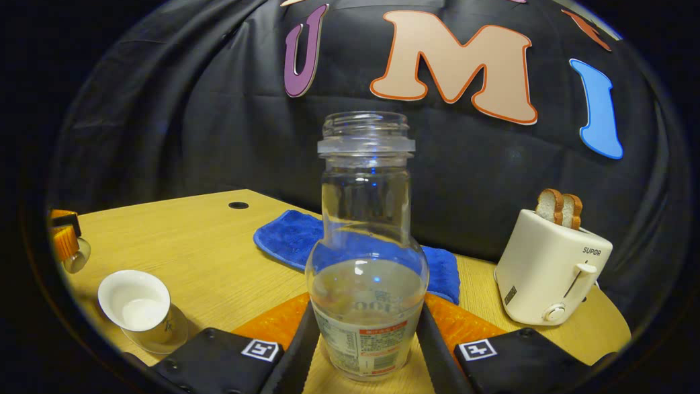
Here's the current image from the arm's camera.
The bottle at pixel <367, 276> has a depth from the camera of 8.7 centimeters.
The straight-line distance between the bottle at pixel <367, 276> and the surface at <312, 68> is 59.6 centimeters.
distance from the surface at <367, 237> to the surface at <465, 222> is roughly 40.6 centimeters
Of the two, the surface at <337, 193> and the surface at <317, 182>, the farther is the surface at <317, 182>.
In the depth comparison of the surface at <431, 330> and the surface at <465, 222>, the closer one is the surface at <431, 330>.
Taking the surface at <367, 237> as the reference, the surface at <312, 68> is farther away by 39.0 centimeters.
